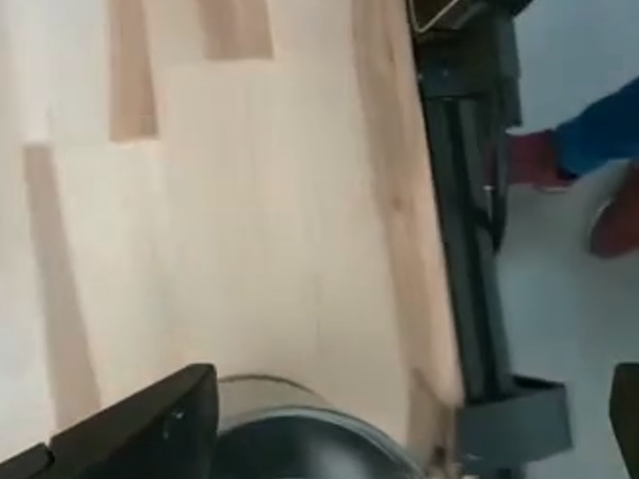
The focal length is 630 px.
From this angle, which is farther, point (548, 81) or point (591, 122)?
point (548, 81)

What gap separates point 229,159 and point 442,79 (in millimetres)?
87

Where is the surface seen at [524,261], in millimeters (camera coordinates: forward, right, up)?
(1143, 379, -40)

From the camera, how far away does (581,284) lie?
3.802 feet

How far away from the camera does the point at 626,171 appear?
1.179m

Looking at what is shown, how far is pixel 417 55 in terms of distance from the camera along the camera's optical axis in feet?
0.825

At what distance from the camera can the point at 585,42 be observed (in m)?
1.214

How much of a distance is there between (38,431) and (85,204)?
0.079 m

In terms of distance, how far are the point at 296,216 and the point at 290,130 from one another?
1.32 inches

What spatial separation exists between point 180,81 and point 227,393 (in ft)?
0.382

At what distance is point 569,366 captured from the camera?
1.129 meters

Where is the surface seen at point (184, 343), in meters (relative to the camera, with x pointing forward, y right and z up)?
(0.228, -0.048, -0.037)

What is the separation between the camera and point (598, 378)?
113.7 cm

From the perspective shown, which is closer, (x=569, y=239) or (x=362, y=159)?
(x=362, y=159)

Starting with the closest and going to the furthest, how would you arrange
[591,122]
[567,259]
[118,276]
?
[118,276] < [591,122] < [567,259]

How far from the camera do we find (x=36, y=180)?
22.8cm

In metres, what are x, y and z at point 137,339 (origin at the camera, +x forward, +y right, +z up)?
(0.225, -0.064, -0.035)

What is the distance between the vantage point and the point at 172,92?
0.795 ft

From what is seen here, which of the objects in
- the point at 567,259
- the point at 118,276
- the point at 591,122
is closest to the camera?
the point at 118,276

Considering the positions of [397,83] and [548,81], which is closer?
[397,83]

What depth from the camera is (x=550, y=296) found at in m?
1.143

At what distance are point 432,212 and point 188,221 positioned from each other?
9.4 centimetres

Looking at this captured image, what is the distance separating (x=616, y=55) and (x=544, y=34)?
15.8 centimetres
